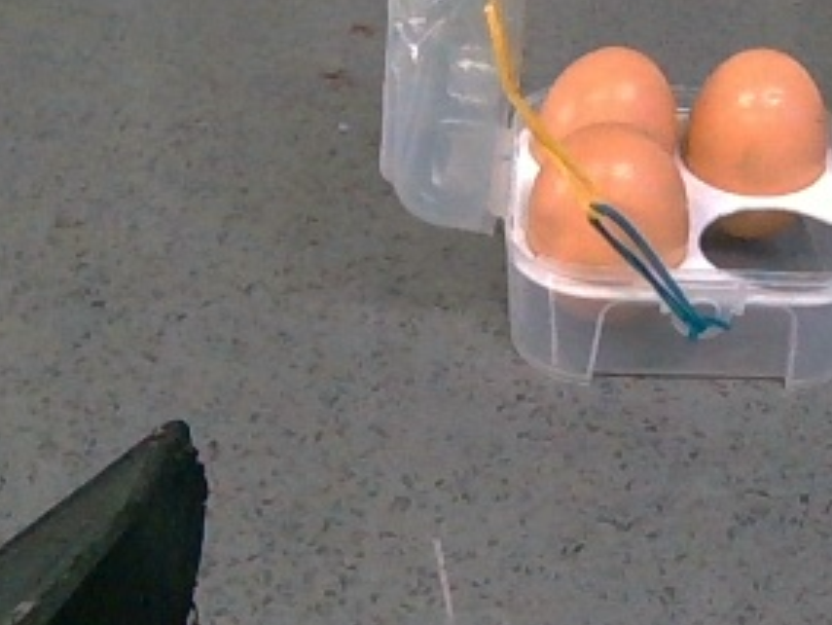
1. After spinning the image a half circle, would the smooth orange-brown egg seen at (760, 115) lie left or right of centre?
left
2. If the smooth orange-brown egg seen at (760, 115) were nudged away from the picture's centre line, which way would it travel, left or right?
right
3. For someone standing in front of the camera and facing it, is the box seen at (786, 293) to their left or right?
left
